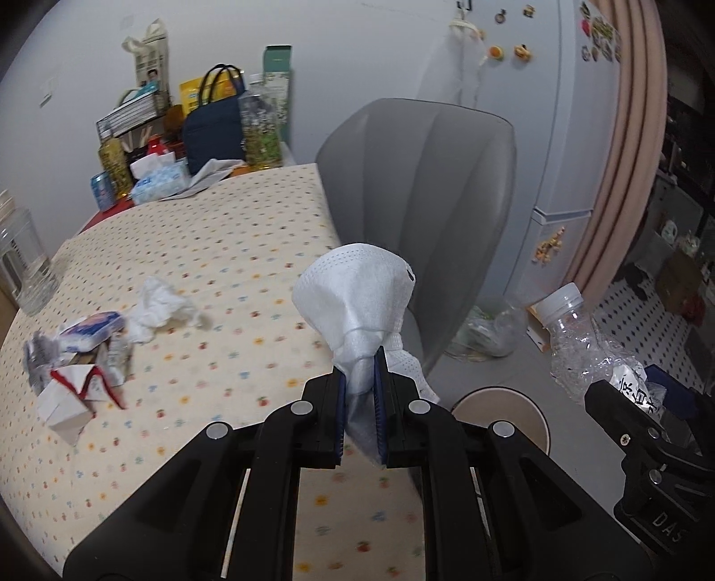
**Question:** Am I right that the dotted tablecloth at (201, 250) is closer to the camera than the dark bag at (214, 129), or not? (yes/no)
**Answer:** yes

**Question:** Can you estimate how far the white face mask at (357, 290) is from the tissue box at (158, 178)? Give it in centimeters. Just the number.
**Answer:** 61.0

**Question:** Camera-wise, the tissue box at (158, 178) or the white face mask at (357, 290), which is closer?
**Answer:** white face mask

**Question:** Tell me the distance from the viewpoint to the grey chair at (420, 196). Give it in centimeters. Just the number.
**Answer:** 54.3

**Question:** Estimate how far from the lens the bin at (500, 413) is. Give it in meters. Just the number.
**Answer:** 0.528

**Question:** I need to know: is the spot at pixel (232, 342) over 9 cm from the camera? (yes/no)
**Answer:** yes

